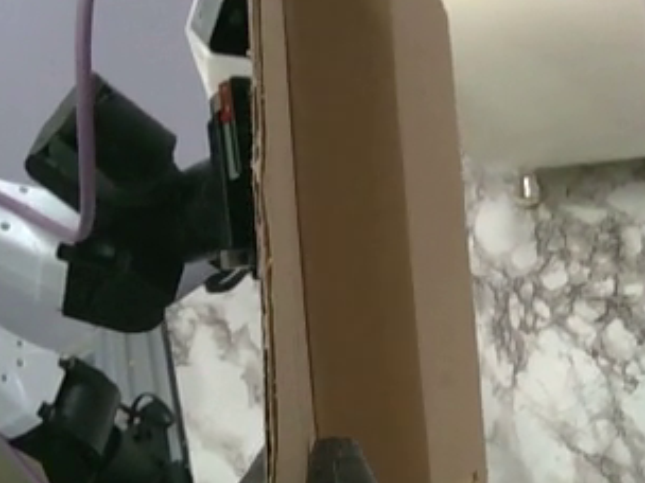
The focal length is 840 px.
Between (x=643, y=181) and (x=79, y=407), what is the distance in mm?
502

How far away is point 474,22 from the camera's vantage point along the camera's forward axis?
0.611m

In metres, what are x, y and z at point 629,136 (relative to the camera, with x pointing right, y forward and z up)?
(0.229, 0.629, 0.077)

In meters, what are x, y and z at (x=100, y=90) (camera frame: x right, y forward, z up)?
(-0.118, 0.463, 0.080)

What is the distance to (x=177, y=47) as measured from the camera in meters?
0.853

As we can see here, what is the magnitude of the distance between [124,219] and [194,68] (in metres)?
0.406

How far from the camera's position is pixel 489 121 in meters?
0.659

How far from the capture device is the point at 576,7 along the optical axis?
56.9 cm

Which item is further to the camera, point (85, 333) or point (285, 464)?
point (85, 333)

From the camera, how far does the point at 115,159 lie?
0.470 meters

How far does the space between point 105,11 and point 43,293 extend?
0.386m

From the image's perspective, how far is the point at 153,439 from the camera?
786 mm

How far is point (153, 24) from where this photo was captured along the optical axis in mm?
838

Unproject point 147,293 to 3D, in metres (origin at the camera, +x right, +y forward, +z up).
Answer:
(-0.109, 0.523, -0.033)

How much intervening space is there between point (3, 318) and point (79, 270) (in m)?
0.506

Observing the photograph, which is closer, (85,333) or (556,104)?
(556,104)

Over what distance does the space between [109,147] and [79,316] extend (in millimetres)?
127

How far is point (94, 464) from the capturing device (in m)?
0.680

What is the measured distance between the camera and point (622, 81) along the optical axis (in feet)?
1.914

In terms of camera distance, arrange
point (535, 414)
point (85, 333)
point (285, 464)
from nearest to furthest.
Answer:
1. point (285, 464)
2. point (535, 414)
3. point (85, 333)

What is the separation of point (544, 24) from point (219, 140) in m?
0.275

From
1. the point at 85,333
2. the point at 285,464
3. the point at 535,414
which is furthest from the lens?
the point at 85,333
